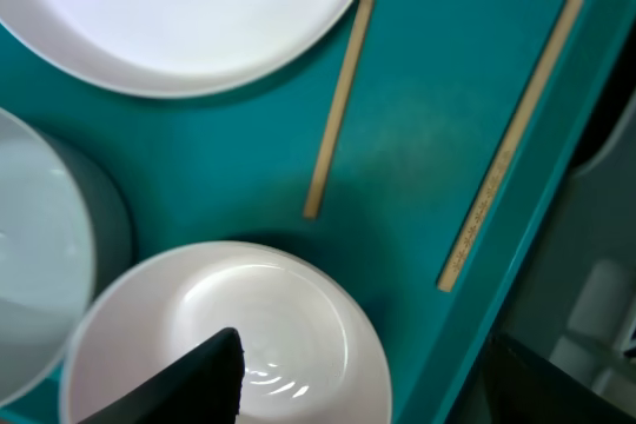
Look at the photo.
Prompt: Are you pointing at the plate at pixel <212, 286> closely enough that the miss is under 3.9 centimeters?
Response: No

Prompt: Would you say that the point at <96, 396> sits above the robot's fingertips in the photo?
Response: No

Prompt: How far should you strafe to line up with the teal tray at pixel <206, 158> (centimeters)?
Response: 7.7 centimeters left

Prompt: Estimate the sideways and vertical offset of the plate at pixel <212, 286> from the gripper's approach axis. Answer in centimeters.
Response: 7.2 centimeters left, then 3.9 centimeters down

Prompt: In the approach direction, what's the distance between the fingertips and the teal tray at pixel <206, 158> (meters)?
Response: Approx. 0.109 meters

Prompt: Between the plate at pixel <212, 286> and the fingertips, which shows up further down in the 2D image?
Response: The fingertips

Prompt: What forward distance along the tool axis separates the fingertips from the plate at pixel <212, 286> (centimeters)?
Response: Approx. 7.9 centimeters

